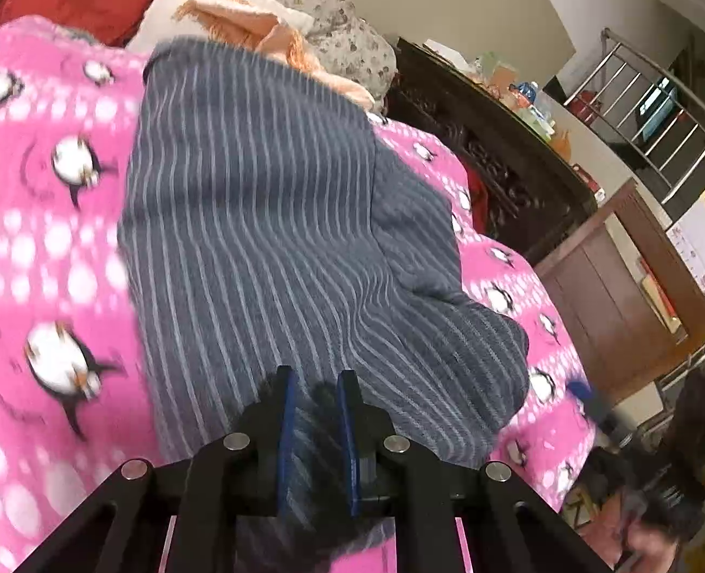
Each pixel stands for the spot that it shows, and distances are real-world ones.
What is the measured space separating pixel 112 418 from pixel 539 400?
17.16 inches

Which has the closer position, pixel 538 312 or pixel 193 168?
pixel 193 168

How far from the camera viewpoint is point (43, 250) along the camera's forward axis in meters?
0.12

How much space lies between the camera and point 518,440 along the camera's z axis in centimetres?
31.6

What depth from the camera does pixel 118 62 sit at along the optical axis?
230mm

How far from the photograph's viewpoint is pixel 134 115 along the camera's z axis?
18.1 centimetres

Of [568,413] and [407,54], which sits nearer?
[568,413]

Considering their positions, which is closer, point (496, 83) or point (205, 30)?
point (205, 30)

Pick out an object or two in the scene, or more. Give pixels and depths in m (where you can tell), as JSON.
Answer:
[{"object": "metal railing", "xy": [688, 127]}, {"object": "dark carved cabinet", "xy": [493, 147], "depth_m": 0.871}, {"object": "wooden cabinet", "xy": [607, 294]}, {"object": "person", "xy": [646, 532]}, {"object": "pink penguin-print blanket", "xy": [6, 230]}]

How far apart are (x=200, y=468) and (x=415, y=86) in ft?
4.33

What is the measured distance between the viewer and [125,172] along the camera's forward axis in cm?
16.8

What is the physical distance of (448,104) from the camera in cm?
97.9

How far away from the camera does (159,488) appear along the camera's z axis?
0.06 m

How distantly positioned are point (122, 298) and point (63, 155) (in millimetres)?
112

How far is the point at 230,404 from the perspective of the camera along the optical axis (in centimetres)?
10.7

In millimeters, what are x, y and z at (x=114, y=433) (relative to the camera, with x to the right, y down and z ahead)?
(-98, 61, 103)

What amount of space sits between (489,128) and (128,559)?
1.09 m

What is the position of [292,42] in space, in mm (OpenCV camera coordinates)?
(-108, -509, 551)
